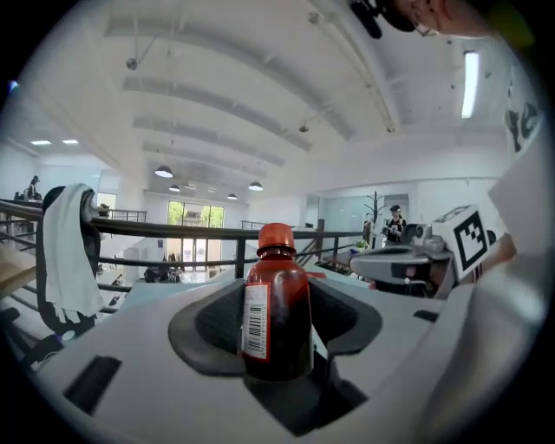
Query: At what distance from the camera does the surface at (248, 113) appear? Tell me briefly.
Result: I'd say 2.89 m.
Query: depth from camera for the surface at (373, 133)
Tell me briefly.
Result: 2.79 m.
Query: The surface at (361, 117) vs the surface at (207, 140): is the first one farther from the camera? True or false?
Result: False
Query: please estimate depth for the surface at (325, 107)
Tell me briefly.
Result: It's about 2.38 m away.
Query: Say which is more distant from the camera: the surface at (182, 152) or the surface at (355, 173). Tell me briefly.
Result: The surface at (182, 152), I'd say.
